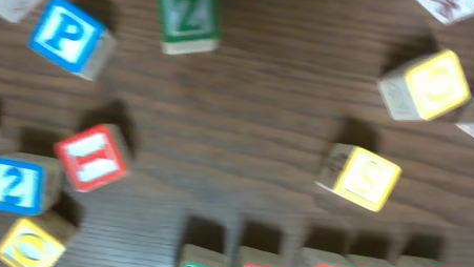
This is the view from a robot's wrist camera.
**Panning a tight window horizontally from the yellow cube located at column 359, row 176 toward the green cube located at column 189, row 6: is that a pan to the left or right?**
left

**If a robot sorting these two by position mixed up its rule and ordered them right-to-left instead of left-to-right, which comes first, the green cube located at column 189, row 6 or the yellow cube located at column 359, row 176?**
the yellow cube

